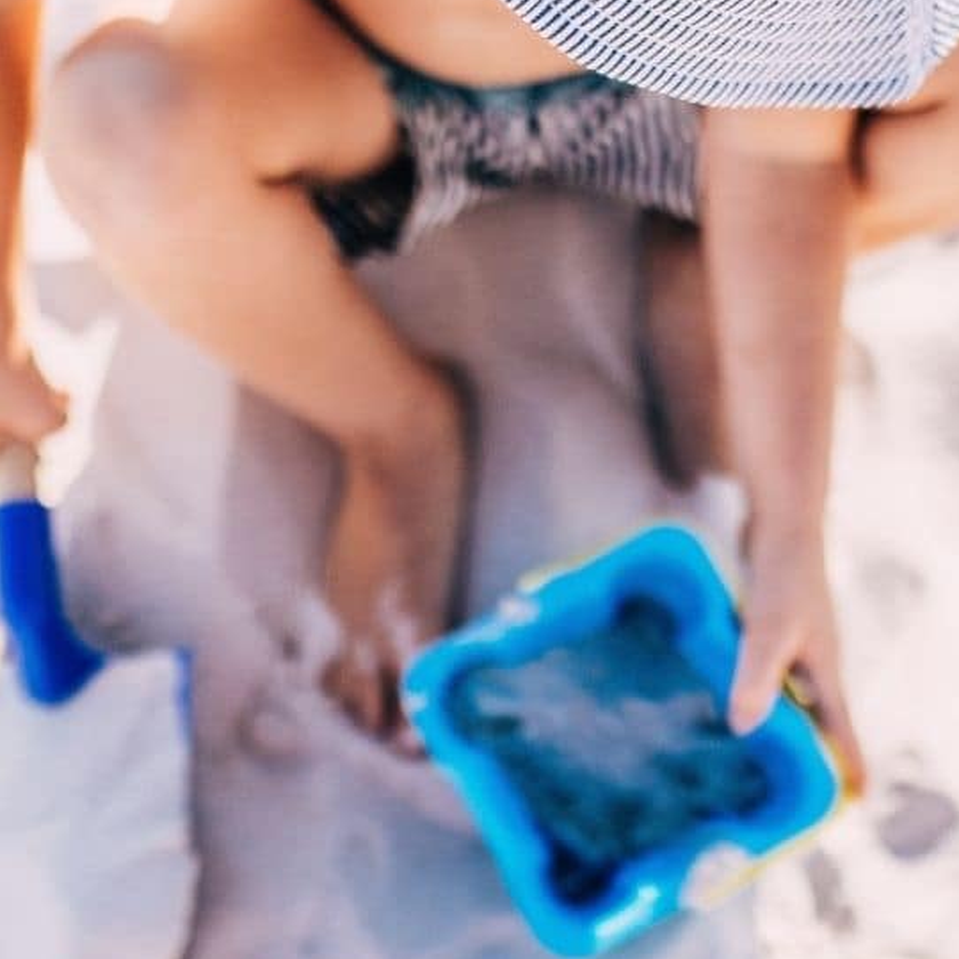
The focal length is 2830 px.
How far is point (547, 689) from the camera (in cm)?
100.3
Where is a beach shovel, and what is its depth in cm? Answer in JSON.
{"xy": [52, 712], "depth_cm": 100.4}
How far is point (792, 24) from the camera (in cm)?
77.8
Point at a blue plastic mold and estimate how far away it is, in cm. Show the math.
Location: (703, 657)
Opposite edges: (529, 580), (709, 904)
Size in pixels = √((709 − 529)² + (904 − 580)²) = 371 px
Physical size ≈ 12.7 cm
Distance = focal length × physical size ÷ size in pixels = 2830 × 12.7 ÷ 371 = 96.9 cm
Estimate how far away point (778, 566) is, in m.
0.987
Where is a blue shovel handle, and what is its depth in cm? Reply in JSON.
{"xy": [16, 491], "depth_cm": 99.5}
